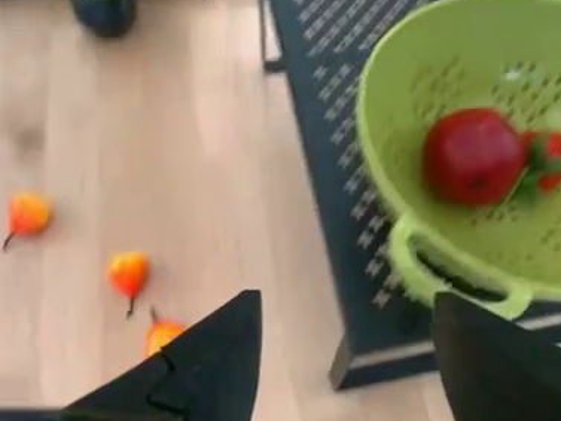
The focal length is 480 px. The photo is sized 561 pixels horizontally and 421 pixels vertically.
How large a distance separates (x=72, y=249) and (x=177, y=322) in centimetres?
11.2

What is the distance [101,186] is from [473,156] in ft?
1.09

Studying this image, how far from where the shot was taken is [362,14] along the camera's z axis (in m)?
0.32

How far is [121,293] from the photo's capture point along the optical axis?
0.40m

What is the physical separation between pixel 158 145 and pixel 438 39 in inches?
11.61

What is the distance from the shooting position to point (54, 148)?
1.502 feet

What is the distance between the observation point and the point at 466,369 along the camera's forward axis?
8.6 centimetres

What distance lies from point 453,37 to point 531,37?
4.0 centimetres

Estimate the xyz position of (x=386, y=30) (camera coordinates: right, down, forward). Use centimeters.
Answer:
(6.9, -11.6, 31.5)

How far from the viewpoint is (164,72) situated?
0.50 metres

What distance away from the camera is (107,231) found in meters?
0.42

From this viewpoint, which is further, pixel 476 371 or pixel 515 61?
pixel 515 61

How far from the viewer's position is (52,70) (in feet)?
1.64

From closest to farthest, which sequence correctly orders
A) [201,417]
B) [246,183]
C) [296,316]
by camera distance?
[201,417], [296,316], [246,183]

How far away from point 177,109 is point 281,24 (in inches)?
7.48

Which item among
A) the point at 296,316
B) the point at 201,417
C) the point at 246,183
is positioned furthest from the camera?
the point at 246,183

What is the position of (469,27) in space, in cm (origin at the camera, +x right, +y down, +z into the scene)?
(9.2, -8.9, 23.4)

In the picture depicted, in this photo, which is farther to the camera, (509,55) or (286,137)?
(286,137)

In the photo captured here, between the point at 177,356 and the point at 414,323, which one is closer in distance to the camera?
the point at 177,356

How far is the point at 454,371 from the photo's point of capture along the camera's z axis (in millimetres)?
91

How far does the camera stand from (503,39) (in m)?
0.24

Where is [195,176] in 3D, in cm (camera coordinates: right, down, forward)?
(-7.6, -3.0, 44.4)

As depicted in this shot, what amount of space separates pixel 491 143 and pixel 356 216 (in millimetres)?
76
